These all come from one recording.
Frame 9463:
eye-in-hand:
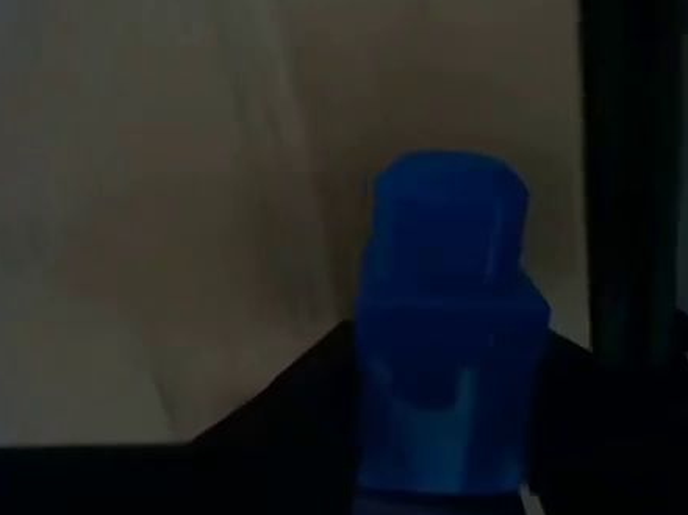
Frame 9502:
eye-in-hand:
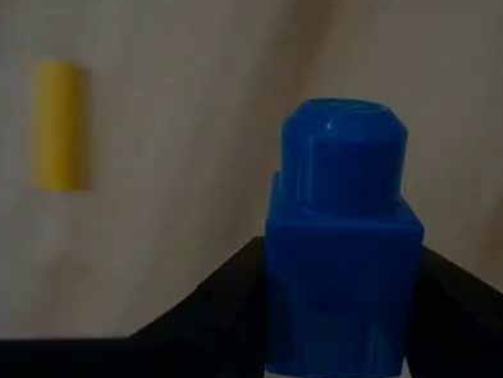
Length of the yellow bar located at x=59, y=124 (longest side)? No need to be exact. about 8 cm
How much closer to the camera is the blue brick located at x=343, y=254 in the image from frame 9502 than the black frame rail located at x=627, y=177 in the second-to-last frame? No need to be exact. 3 cm
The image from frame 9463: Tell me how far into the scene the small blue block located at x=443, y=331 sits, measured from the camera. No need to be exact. about 8 cm
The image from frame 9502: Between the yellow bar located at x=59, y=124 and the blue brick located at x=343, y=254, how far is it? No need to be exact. about 22 cm
